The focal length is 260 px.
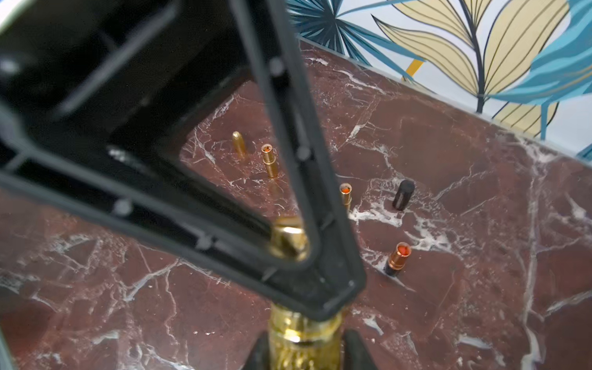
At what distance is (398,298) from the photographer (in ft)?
1.06

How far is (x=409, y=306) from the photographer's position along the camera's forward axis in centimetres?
31.6

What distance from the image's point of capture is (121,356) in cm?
31.6

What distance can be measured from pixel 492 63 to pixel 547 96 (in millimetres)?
100

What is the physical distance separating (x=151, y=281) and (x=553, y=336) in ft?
1.64

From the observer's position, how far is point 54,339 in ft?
1.09

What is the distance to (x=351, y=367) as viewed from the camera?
0.250ft

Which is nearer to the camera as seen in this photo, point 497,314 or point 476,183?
point 497,314

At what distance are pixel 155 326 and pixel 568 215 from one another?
1.906 ft

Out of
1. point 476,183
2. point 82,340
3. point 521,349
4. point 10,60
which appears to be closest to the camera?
point 10,60

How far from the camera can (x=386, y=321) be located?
1.017 feet

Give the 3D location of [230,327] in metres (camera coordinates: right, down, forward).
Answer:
(-0.080, 0.163, 0.322)

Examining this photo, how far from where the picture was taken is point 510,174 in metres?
0.41

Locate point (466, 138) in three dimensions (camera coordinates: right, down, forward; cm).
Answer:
(29.8, -7.5, 45.2)

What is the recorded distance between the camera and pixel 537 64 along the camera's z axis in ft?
1.33

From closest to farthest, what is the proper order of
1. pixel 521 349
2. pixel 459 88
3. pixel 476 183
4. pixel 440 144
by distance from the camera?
1. pixel 521 349
2. pixel 476 183
3. pixel 440 144
4. pixel 459 88

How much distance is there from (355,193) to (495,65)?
0.33 m

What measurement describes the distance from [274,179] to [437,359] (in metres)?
0.31

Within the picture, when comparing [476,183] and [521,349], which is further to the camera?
[476,183]

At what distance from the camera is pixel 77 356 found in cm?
32.0

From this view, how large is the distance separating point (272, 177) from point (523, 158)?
16.27 inches

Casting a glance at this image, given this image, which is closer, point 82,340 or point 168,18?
point 168,18

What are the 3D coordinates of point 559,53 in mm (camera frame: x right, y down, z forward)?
(393, -182, 382)
